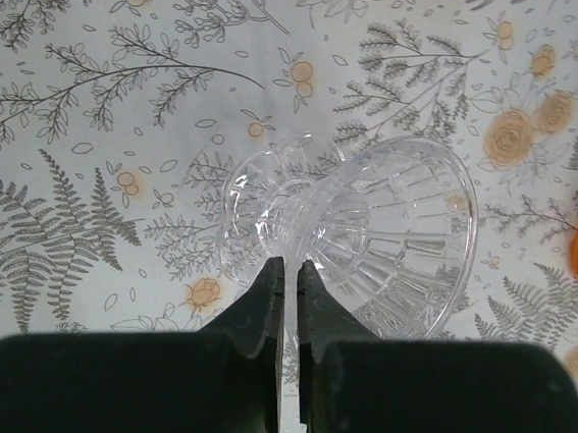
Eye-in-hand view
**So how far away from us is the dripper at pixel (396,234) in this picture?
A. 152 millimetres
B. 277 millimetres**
B

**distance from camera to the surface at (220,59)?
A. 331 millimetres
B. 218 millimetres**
B

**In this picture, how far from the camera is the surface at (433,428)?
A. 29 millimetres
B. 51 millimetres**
A

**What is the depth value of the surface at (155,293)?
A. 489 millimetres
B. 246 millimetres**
B

